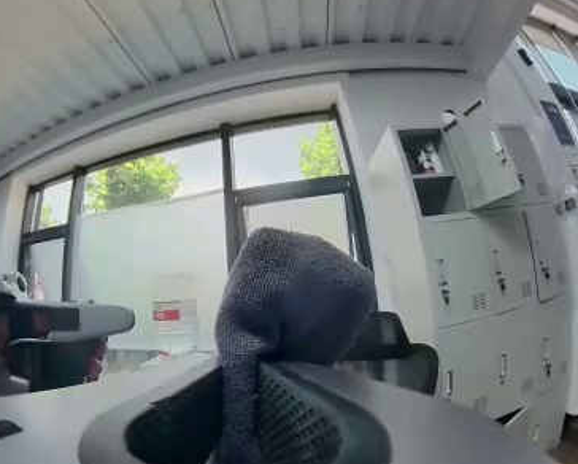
**i need the depth for the cloth at (275,336)
A: 0.10 m
B: 0.07 m**
A

**What depth would a depth sensor at the camera report for point (324,355)?
A: 0.02 m
B: 0.05 m
C: 0.10 m
D: 0.01 m**
C

**Guess how far point (323,175) is from the lens.
A: 2.00 m
B: 3.93 m**
A

**If you stretched a string from point (208,283) straight to the cloth at (275,336), how long would it be?
A: 1.81 m
B: 2.61 m**
A

**Judging from the image, how far is point (324,56) from point (237,189)?
A: 2.19 m
B: 1.30 m
C: 0.77 m**
B

